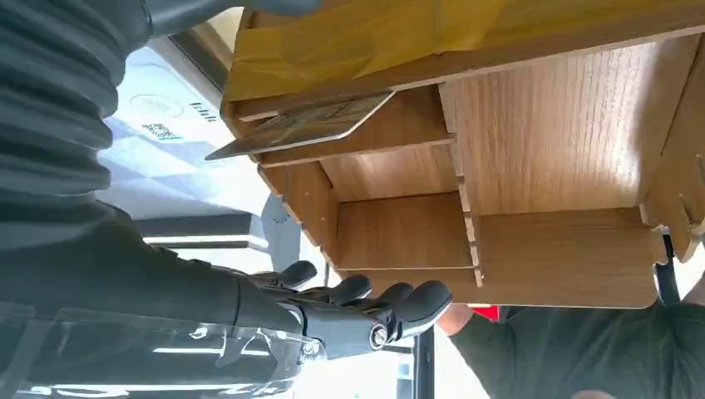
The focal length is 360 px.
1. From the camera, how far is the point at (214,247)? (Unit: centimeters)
329.6 cm
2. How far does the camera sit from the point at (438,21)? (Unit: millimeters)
135 mm
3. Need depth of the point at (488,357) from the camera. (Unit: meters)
0.855 m
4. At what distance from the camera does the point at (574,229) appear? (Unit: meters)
0.226 m
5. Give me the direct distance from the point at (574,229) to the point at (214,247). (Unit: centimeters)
340.2 cm
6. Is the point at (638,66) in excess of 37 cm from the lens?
no
